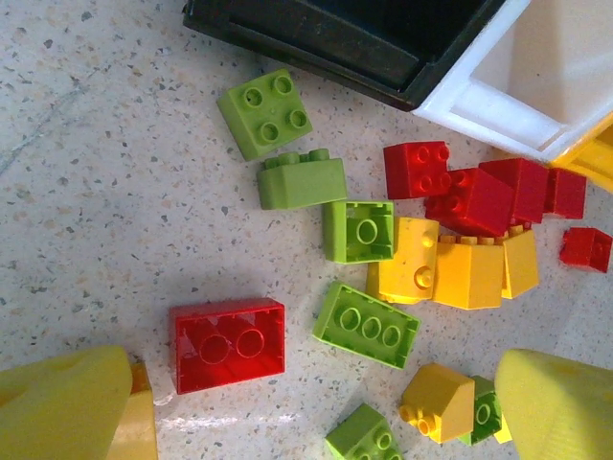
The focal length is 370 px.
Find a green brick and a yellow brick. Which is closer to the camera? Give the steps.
Green brick: at (262, 110), depth ≈ 16.7 cm
Yellow brick: at (437, 406), depth ≈ 21.6 cm
Comparison: 16.7 < 21.6
Closer: green brick
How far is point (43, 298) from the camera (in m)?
0.146
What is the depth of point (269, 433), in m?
0.194
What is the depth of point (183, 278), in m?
0.171
